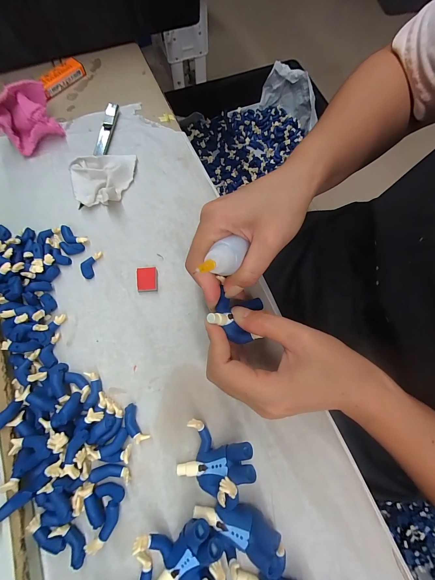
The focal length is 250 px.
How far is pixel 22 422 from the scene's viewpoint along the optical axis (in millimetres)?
187

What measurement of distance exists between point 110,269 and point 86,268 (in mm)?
21

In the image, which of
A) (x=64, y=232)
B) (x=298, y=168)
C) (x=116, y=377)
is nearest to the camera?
(x=298, y=168)

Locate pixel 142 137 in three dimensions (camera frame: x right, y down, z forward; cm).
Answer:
(-8.7, -17.7, 29.2)

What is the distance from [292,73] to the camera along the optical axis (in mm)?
562

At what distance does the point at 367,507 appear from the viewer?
18.5cm

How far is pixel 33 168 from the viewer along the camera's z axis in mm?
277

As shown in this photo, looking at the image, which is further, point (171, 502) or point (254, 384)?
point (171, 502)

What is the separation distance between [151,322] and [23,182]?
0.213 m

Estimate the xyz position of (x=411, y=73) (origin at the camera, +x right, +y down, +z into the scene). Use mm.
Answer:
(167, -186, 217)

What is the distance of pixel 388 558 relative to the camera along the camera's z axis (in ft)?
0.572

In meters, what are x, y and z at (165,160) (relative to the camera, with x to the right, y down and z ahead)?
(-0.058, -0.145, 0.282)

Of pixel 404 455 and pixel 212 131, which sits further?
pixel 212 131

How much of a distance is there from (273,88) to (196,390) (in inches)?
27.14

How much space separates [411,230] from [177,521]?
0.271 m

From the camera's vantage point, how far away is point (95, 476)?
0.181 metres

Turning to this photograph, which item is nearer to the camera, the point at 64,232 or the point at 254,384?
the point at 254,384

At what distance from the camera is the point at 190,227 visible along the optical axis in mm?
254

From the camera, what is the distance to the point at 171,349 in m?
0.219

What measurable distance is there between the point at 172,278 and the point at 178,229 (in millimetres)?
53

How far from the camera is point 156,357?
216 mm

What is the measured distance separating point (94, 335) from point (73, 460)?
0.092 meters

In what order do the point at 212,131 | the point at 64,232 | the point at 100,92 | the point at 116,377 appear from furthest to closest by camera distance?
the point at 212,131, the point at 100,92, the point at 64,232, the point at 116,377
